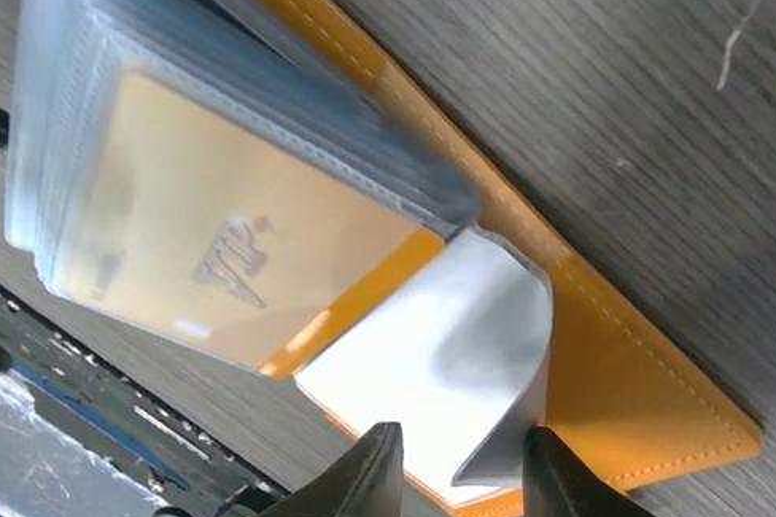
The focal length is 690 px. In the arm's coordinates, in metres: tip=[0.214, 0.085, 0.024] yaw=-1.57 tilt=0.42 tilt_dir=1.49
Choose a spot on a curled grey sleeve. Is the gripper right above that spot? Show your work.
Curled grey sleeve: pixel (481, 347)
Spot straight below the gripper: (467, 421)
Error right in the image ~ 0.002 m
Error up in the image ~ 0.023 m
Image right, in the arm's axes = (cos(yaw), sin(yaw)) = (cos(-1.57), sin(-1.57)) = (0.001, -1.000)
Image up, in the arm's axes = (-sin(yaw), cos(yaw)) = (1.000, 0.001)
Move = error right * image right + error up * image up = 0.002 * (0.001, -1.000) + 0.023 * (1.000, 0.001) = (0.023, -0.002) m
New position = tip + move = (0.214, 0.085) + (0.023, -0.002) = (0.237, 0.083) m
Length of the move = sqrt(0.023**2 + (-0.002)**2) = 0.023 m
Lined up (within 0.02 m)? 0.023 >= 0.02, so no
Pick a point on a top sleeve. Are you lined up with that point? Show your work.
Top sleeve: pixel (204, 244)
Spot straight below the gripper: (467, 421)
Error right in the image ~ -0.051 m
Error up in the image ~ 0.040 m
Image right, in the arm's axes = (cos(yaw), sin(yaw)) = (cos(-1.57), sin(-1.57)) = (0.001, -1.000)
Image up, in the arm's axes = (-sin(yaw), cos(yaw)) = (1.000, 0.001)
Move = error right * image right + error up * image up = -0.051 * (0.001, -1.000) + 0.040 * (1.000, 0.001) = (0.040, 0.051) m
New position = tip + move = (0.214, 0.085) + (0.040, 0.051) = (0.254, 0.136) m
Length of the move = sqrt(0.040**2 + 0.051**2) = 0.065 m
Lined up (within 0.02 m)? 0.065 >= 0.02, so no
